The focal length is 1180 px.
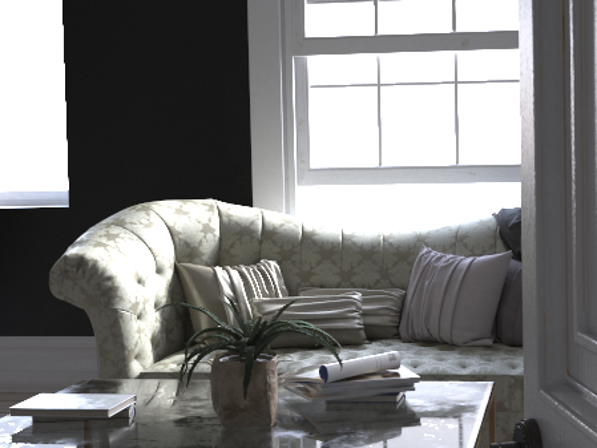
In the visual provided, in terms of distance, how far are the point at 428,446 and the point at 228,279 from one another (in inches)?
108

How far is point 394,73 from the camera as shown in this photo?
6.48 metres

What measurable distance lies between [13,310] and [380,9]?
109 inches

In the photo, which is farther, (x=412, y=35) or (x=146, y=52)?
(x=146, y=52)

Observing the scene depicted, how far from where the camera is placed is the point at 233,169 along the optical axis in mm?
6753

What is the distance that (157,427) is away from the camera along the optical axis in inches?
135

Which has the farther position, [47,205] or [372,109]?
[47,205]

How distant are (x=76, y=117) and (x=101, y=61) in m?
0.36

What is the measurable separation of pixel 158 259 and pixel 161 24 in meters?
1.74

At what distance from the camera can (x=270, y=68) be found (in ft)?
21.4

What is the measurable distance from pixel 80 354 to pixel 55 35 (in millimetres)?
1939

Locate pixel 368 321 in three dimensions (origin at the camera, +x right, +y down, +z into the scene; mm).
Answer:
(341, 467, 5666)

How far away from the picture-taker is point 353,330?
550 centimetres

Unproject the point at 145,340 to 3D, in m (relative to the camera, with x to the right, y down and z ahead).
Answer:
(-0.68, 0.52, 5.33)

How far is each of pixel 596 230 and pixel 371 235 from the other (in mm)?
4926

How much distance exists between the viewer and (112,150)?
691 cm

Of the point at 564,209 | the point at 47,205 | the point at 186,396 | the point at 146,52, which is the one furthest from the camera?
the point at 47,205

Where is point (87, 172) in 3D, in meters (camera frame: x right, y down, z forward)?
(-1.22, -0.30, 6.95)

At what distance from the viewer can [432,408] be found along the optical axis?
11.6 feet

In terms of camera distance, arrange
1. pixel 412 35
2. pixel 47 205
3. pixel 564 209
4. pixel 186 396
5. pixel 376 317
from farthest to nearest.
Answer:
pixel 47 205 > pixel 412 35 > pixel 376 317 > pixel 186 396 > pixel 564 209

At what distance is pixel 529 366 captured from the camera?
4.24 ft

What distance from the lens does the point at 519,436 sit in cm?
127

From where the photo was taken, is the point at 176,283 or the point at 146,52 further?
the point at 146,52
